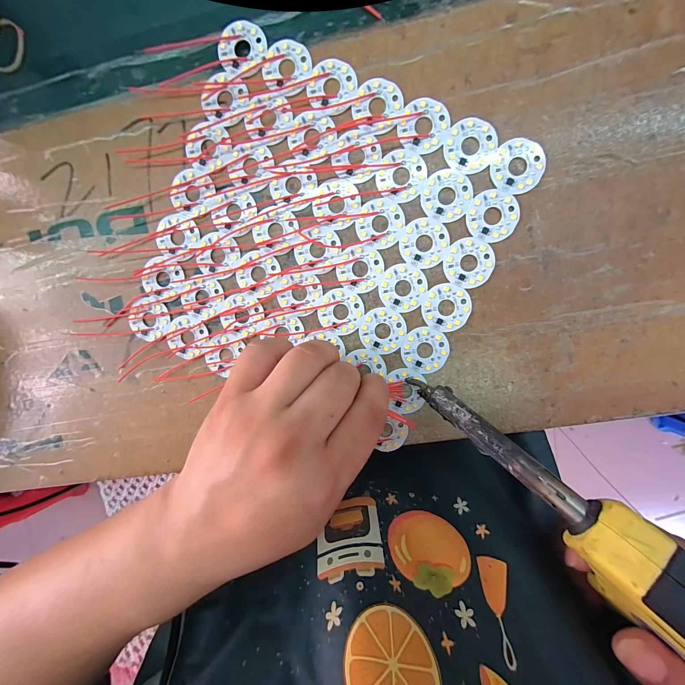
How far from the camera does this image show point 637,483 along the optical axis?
1.092m

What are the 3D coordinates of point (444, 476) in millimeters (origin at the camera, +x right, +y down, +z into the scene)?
(78, 102, 223)

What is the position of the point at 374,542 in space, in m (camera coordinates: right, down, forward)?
(0.020, 0.123, 0.180)

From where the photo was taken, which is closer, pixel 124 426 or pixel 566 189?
pixel 566 189

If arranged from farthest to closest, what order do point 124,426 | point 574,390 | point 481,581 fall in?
1. point 124,426
2. point 574,390
3. point 481,581

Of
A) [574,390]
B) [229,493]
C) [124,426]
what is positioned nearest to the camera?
[229,493]

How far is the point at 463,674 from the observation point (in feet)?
0.454

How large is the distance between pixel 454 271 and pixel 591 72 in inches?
5.16

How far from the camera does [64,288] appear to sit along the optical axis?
0.213m

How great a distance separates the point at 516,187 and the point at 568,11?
9.4cm

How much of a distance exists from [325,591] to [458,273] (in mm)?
202

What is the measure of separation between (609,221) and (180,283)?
0.907ft

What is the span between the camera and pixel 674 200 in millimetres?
173

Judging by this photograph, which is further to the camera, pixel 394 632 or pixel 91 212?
pixel 91 212

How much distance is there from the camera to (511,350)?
0.191m

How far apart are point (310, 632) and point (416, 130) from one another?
28.8 cm

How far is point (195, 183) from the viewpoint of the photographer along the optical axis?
0.195 meters

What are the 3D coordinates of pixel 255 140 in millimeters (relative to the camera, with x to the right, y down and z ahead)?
(-56, -130, 189)

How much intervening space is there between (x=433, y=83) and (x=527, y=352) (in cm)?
17.4

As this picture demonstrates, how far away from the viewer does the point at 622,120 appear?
169 mm

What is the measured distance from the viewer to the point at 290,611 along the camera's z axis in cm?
16.5

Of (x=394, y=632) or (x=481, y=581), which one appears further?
(x=481, y=581)

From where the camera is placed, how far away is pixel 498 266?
0.185 metres
